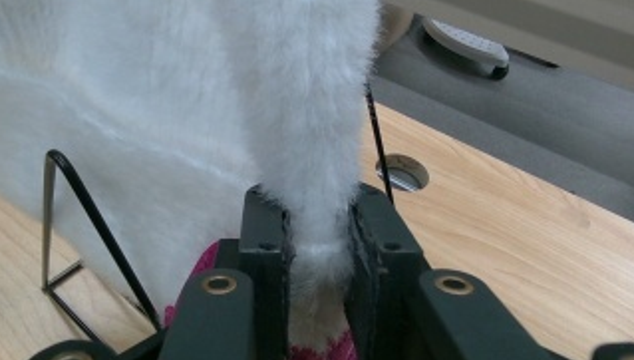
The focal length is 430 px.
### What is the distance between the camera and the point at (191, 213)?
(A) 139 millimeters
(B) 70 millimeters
A

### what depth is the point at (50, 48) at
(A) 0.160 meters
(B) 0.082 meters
A

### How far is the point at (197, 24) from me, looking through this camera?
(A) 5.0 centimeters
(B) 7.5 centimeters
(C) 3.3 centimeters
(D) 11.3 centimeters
D

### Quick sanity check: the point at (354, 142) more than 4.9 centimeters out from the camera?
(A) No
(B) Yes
B

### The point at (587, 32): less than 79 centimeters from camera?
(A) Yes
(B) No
B

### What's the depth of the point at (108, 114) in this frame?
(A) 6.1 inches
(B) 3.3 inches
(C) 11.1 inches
A

